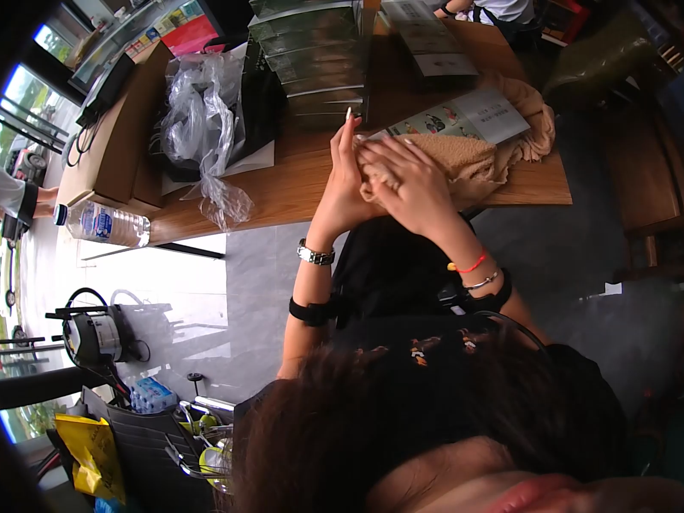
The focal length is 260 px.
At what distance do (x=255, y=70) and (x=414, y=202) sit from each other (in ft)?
1.04

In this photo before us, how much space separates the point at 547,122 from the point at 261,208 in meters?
0.53

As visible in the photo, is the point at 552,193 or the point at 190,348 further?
the point at 190,348

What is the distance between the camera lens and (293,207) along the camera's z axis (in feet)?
1.27

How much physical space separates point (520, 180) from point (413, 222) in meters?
0.22

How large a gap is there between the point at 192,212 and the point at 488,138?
1.638 ft

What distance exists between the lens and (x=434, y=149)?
1.083 ft

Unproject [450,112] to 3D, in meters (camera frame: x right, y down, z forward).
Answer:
(0.163, -0.226, 0.338)

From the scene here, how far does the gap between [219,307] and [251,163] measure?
3.390 feet

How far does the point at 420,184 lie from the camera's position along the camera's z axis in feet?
0.97

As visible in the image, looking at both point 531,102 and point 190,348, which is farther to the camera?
point 190,348

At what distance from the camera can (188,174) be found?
16.58 inches

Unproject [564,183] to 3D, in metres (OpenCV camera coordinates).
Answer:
(0.390, -0.134, 0.328)

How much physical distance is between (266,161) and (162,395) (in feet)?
4.93

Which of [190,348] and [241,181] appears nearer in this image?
[241,181]

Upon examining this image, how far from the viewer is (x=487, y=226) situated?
0.99 metres

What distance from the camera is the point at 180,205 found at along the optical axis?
1.348ft

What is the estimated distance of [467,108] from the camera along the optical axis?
333 mm

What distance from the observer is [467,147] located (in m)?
0.32

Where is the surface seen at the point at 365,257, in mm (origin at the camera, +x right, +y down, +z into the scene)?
(53, 2, 596)

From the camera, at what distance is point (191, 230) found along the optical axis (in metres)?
0.42
